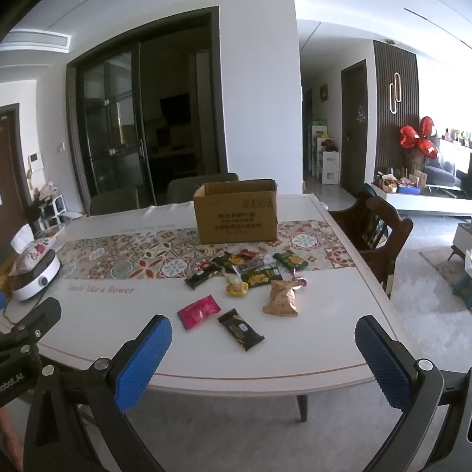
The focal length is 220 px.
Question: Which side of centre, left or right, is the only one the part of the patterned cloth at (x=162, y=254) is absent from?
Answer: Right

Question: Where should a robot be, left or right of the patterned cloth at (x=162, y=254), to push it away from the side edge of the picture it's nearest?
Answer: Left

